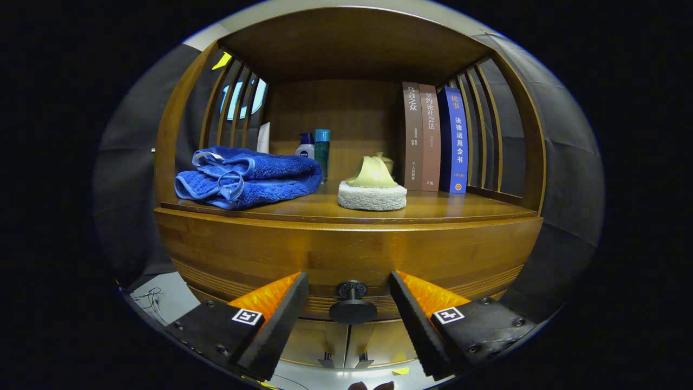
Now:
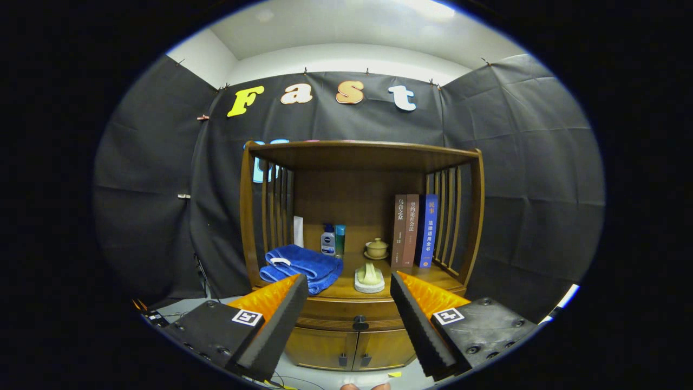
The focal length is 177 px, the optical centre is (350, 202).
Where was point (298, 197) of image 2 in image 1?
[270, 111]
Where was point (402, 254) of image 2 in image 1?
[421, 166]
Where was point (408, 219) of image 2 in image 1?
[425, 113]
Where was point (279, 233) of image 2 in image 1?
[232, 143]
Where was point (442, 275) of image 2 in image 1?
[490, 200]
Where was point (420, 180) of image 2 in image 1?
hidden
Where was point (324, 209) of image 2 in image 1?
[302, 121]
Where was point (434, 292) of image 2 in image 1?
on the gripper
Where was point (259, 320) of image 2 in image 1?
on the gripper
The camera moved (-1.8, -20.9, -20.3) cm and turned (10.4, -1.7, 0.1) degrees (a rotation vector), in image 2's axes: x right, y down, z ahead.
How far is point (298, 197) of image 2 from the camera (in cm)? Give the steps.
In image 1: (270, 111)
Lens distortion: too large to triangulate
Depth by eye ≈ 68.6 cm
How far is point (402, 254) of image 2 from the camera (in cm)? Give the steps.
In image 1: (421, 166)
Lens distortion: too large to triangulate
Depth by eye ≈ 52.2 cm
